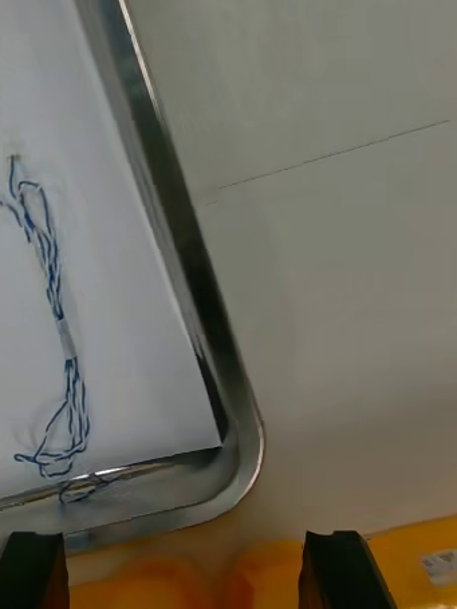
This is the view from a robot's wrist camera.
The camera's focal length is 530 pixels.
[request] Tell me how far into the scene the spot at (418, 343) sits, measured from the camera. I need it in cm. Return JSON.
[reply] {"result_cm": 24.7}
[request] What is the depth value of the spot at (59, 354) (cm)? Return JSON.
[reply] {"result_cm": 24.4}
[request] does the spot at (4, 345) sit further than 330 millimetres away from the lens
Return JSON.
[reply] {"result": false}
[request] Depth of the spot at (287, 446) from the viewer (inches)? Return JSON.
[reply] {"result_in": 10.1}
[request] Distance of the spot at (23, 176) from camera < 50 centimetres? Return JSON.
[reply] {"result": true}
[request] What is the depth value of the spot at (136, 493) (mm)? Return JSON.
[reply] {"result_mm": 244}
